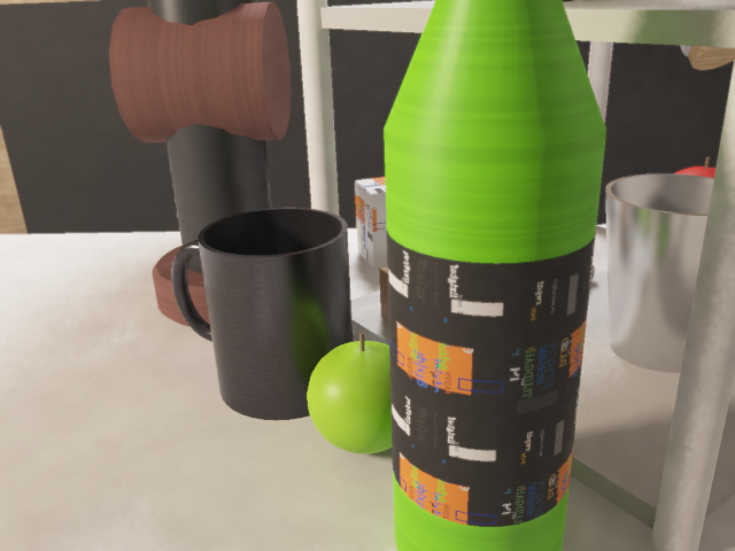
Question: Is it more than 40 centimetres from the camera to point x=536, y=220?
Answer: No

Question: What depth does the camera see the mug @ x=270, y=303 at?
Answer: 36.5 centimetres

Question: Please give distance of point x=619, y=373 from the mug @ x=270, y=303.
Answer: 21.4 centimetres

